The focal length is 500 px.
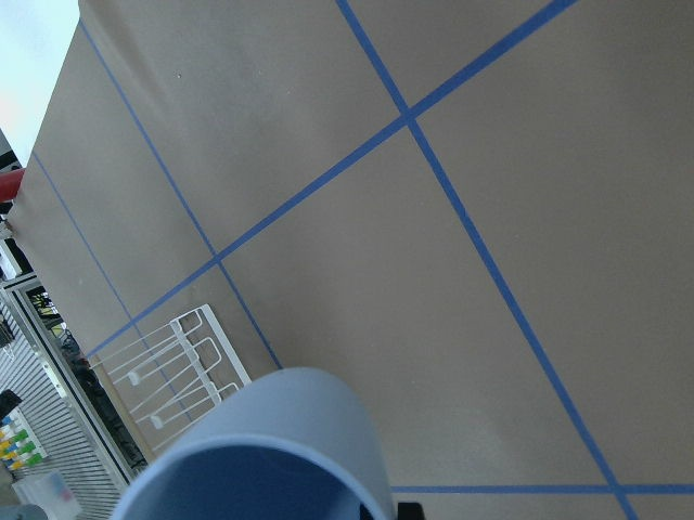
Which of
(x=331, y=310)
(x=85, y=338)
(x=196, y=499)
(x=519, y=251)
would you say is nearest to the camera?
(x=196, y=499)

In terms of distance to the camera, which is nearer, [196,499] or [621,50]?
[196,499]

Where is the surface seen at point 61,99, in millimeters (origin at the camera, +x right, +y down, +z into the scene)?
(-485, -270, 845)

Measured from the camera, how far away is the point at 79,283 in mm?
1132

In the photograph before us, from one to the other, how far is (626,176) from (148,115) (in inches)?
23.90

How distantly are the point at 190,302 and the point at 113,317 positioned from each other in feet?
1.156

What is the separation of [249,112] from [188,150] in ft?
0.483

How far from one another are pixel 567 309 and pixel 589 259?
0.051 meters

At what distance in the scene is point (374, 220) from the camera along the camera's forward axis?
0.517 m

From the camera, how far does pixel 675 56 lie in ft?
1.026

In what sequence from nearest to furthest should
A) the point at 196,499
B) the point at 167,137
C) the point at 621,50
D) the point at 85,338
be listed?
the point at 196,499 < the point at 621,50 < the point at 167,137 < the point at 85,338

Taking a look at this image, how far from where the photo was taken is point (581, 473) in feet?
1.567

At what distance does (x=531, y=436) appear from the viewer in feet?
1.634

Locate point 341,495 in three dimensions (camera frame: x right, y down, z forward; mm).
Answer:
(-2, 92, 194)

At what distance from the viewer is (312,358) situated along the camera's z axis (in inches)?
26.73

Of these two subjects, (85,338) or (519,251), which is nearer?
(519,251)

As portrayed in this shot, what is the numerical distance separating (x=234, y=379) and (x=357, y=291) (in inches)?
14.57

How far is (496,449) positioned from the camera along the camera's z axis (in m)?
0.535

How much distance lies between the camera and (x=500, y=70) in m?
0.382

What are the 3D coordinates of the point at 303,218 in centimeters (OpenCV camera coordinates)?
(-5.2, -4.7, 58.4)

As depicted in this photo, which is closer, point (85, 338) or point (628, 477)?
point (628, 477)

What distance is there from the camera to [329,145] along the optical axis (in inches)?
20.37

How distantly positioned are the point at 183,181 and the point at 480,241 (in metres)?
0.448
